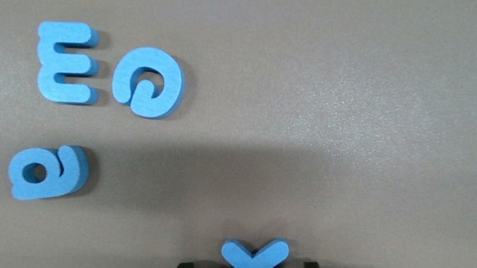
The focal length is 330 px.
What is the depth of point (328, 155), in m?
0.155
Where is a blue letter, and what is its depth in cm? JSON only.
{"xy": [56, 34], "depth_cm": 14.7}
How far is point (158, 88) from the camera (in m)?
0.155
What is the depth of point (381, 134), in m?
0.154
